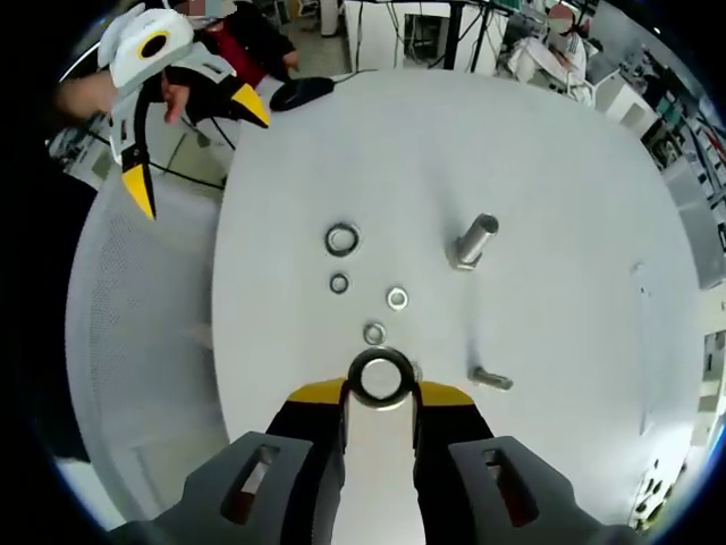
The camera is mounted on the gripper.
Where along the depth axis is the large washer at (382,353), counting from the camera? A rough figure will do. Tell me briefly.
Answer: I'd estimate 0.13 m.
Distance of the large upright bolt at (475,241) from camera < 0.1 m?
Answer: no
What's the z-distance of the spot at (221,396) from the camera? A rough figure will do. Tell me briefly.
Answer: The spot at (221,396) sits about 0.19 m away.
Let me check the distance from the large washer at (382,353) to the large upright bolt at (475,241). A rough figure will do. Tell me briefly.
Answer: Just about 0.11 m.
